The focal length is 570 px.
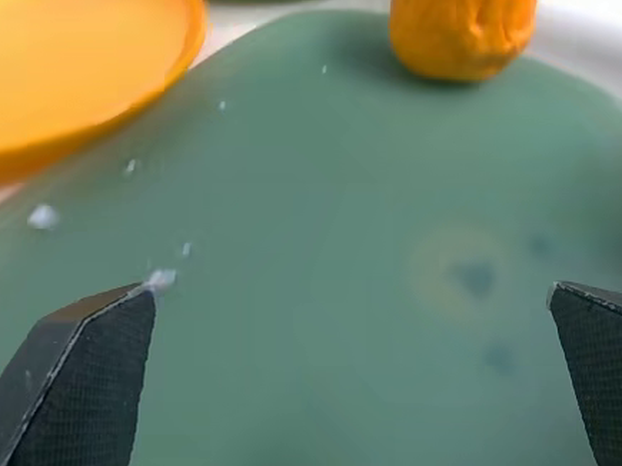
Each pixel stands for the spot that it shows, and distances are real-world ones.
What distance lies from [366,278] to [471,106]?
118mm

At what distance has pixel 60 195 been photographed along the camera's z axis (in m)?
0.21

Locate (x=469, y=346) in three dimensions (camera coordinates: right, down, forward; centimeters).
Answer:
(4.9, 3.5, 17.5)

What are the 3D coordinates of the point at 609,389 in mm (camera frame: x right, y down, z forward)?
(45, 23, 83)

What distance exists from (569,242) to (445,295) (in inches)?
2.30

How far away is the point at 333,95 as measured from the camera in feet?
0.87

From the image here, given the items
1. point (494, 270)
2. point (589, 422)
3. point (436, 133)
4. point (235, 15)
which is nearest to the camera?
point (589, 422)

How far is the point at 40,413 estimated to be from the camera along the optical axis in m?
0.06

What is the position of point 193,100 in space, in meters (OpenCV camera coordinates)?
(-0.052, -0.059, 0.253)

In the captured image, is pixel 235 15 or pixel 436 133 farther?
pixel 235 15

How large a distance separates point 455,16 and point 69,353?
0.23 meters

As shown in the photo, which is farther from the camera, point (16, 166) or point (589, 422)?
point (16, 166)

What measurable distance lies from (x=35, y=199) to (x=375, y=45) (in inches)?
7.25

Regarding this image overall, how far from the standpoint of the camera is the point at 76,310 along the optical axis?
0.08m

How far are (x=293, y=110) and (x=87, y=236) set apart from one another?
0.351ft

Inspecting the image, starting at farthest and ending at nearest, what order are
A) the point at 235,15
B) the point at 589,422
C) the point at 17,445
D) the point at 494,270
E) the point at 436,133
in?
the point at 235,15
the point at 436,133
the point at 494,270
the point at 589,422
the point at 17,445

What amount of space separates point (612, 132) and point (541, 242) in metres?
0.09

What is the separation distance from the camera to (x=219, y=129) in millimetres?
241

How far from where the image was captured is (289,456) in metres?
0.14

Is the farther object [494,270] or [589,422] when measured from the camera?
[494,270]

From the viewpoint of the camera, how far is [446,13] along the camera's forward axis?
0.25m

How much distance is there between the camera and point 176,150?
9.02 inches

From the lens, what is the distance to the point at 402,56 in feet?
0.88
